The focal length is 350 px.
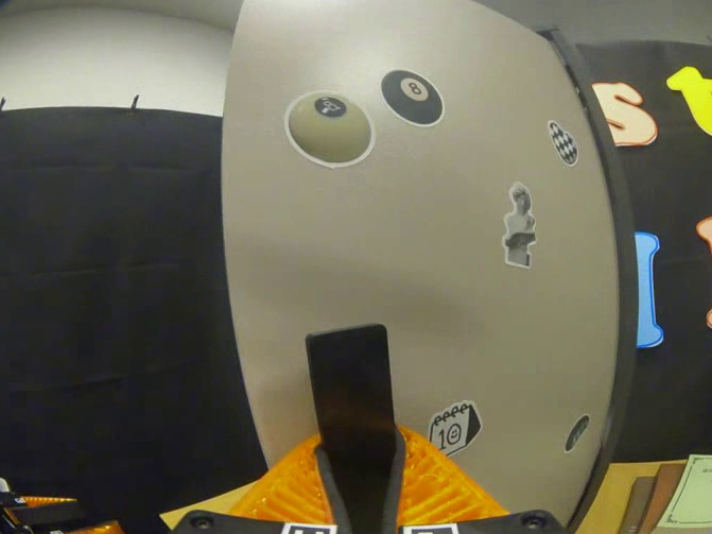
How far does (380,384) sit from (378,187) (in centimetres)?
10.3

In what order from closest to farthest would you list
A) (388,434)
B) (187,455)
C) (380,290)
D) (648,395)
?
1. (388,434)
2. (380,290)
3. (648,395)
4. (187,455)

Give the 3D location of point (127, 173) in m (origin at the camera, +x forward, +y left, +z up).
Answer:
(1.052, 0.879, 0.424)

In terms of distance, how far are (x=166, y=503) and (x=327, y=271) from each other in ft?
4.933

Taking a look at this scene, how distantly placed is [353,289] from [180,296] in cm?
125.1

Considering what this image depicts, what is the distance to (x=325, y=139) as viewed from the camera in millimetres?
154

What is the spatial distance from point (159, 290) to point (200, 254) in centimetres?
24.5

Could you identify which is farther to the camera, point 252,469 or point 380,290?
point 252,469

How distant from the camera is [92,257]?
3.018 ft

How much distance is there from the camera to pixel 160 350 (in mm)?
1084

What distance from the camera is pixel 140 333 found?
3.393 feet

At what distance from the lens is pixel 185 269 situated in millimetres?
1228

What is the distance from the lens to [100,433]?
31.29 inches

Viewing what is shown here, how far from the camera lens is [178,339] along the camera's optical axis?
115.4cm

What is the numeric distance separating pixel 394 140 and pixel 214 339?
1.314 m

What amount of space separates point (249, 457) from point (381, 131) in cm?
158.9

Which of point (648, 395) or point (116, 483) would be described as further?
point (116, 483)

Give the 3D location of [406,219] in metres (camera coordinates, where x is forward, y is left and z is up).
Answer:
(0.168, -0.025, 0.027)

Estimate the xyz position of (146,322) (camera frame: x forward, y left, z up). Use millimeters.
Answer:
(1066, 772, -216)

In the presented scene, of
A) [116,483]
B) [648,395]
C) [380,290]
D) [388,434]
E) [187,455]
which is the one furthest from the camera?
[187,455]

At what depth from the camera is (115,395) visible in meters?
0.894

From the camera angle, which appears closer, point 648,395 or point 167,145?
point 648,395

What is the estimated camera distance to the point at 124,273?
1022mm
